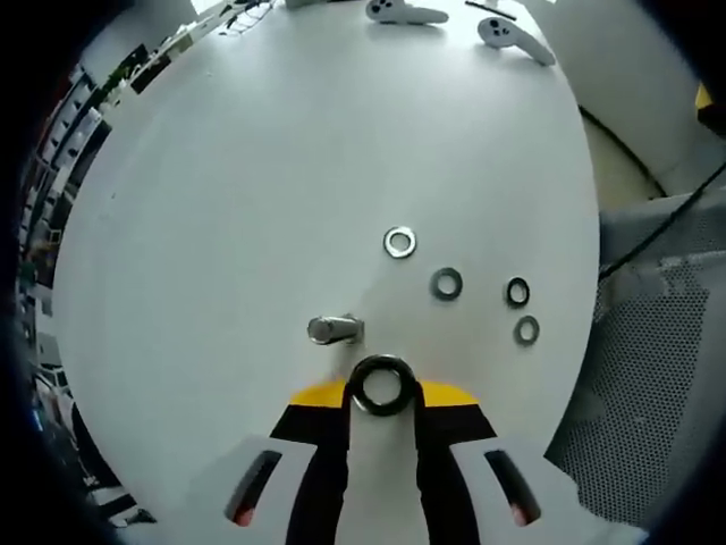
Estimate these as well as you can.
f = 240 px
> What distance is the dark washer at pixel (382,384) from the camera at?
About 12.5 cm.
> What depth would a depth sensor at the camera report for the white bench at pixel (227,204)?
About 15.4 cm.
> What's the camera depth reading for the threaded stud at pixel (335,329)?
About 8.0 cm.
